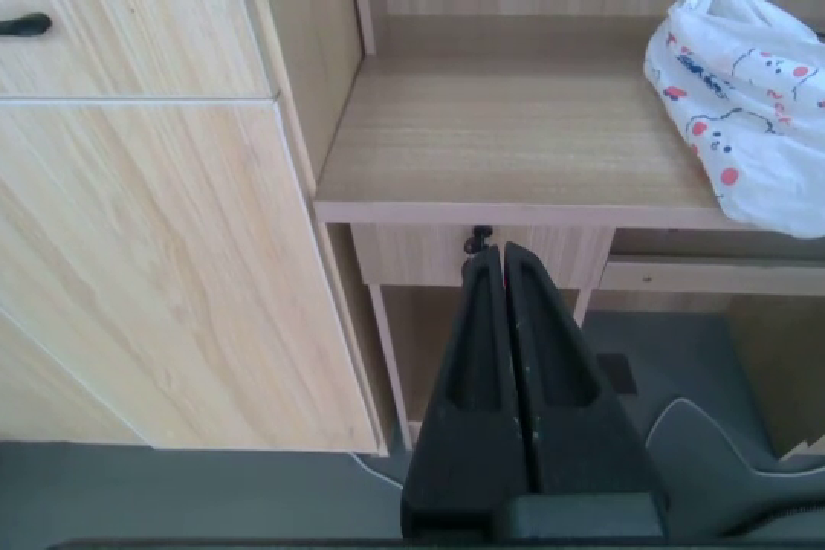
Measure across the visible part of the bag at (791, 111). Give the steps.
True span: about 18.3 cm
Edge pixels: (749, 222), (818, 41)
Span in the image = sqrt((818 - 749)^2 + (222 - 41)^2) = 194 px
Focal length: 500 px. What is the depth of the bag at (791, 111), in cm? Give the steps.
Depth = focal length * true span / span in the image = 500 * 18.3 / 194 = 47.2 cm
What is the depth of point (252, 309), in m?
0.661
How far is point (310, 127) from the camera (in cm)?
51.7
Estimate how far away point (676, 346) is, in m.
1.238
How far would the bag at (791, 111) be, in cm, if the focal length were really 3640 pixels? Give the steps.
Depth = focal length * true span / span in the image = 3640 * 18.3 / 194 = 343.4 cm
